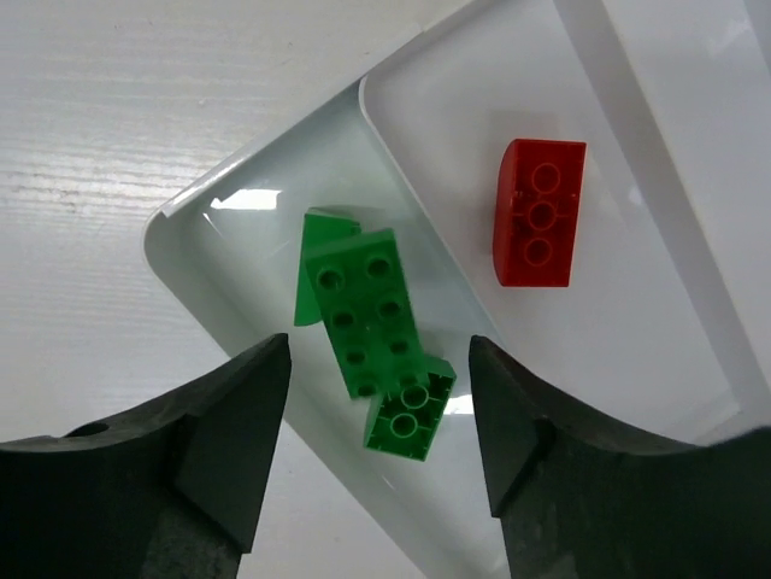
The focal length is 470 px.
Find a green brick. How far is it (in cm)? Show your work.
Pixel: (354, 274)
Opposite edges: (326, 326), (410, 305)
Size in pixels = sqrt((410 - 326)^2 + (326 - 305)^2) = 87 px
Real size: about 3.1 cm
Distance from the camera = focal length * real size / size in pixels = 470 * 3.1 / 87 = 16.7 cm
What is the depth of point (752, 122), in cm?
23.1
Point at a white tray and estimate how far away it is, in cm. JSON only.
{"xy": [652, 346], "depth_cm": 25.4}
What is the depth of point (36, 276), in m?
0.215
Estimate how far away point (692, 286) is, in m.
0.247
